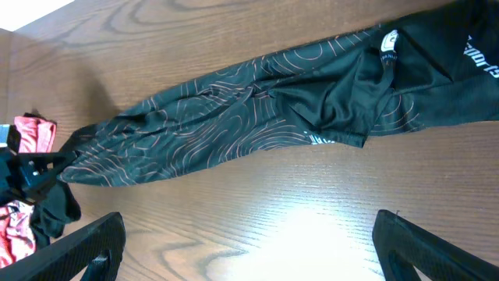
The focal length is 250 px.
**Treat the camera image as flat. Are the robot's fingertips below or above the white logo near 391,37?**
Below.

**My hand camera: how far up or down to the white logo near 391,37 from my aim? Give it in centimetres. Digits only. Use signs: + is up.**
5.8

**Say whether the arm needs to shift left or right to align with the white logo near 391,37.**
right

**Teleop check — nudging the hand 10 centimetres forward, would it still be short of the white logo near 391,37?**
Yes.

